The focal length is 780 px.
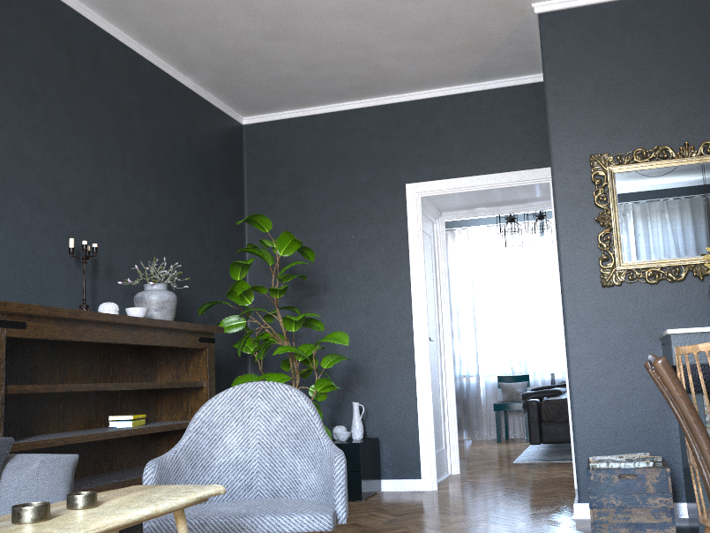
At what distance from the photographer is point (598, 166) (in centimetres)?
445

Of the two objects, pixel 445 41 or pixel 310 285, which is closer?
pixel 445 41

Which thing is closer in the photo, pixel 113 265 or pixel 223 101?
pixel 113 265

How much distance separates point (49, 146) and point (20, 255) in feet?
2.10

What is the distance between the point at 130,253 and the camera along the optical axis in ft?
15.7

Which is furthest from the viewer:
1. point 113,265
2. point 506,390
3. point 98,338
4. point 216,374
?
point 506,390

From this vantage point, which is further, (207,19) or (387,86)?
(387,86)

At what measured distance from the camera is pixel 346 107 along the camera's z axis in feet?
20.5

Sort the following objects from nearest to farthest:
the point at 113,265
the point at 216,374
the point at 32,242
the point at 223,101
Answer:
the point at 32,242 < the point at 113,265 < the point at 216,374 < the point at 223,101

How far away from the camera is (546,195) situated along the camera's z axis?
634 centimetres

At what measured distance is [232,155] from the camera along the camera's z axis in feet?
20.6

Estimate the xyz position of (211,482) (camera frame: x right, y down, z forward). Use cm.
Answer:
(-49, 74, 271)

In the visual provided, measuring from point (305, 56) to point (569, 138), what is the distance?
6.23 ft

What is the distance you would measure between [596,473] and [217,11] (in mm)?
3315

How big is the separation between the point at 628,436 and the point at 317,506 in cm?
241

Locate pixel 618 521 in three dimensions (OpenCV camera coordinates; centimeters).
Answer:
(124, 120, 366)

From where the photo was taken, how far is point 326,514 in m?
2.37

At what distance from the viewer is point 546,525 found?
410 cm

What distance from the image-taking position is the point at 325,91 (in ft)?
19.6

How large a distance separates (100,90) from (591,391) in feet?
10.9

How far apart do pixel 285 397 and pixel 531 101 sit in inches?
149

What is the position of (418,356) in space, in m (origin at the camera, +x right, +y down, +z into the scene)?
(0.47, 0.66, 5.77)

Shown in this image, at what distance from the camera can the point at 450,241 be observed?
10510 mm
